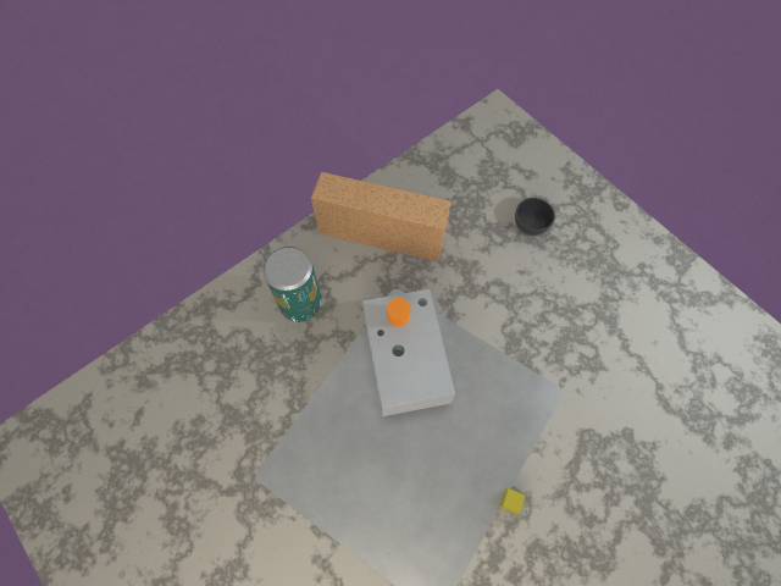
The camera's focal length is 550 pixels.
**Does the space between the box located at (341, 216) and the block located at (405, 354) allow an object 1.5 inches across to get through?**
Yes.

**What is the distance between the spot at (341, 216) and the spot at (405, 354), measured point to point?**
9.2 inches.

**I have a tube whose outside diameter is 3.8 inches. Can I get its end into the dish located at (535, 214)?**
No.

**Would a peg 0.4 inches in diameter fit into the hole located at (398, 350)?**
Yes.

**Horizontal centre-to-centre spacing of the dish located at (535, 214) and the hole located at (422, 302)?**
9.8 inches.

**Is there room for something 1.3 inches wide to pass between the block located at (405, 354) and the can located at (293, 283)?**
Yes.

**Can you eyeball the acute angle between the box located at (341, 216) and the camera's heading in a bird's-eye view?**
75°.

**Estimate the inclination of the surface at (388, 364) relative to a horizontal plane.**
0°.

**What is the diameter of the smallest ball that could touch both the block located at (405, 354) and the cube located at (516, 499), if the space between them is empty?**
5.2 inches.

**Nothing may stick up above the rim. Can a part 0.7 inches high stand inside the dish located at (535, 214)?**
Yes.

